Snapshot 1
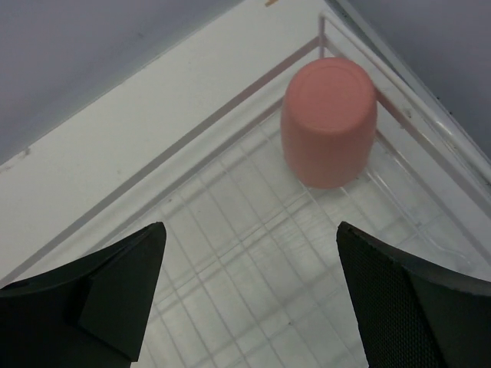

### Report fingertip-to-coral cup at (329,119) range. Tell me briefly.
The fingertips are 8.2 cm from the coral cup at (329,119).

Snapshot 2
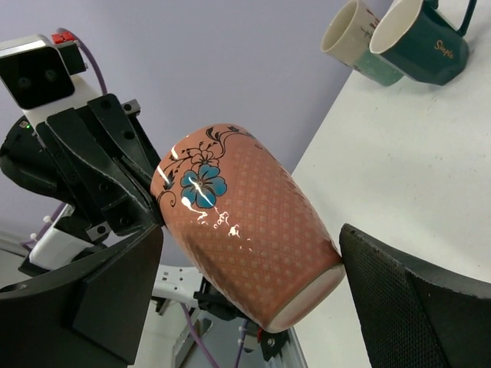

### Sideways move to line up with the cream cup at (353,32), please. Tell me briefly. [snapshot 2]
About 15.9 cm right.

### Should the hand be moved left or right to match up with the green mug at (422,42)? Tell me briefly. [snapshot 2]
Hmm, right.

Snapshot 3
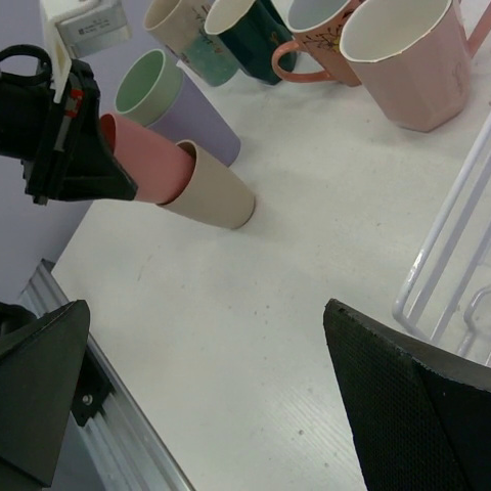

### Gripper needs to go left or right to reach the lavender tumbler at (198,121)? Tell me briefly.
Left, judging by the image.

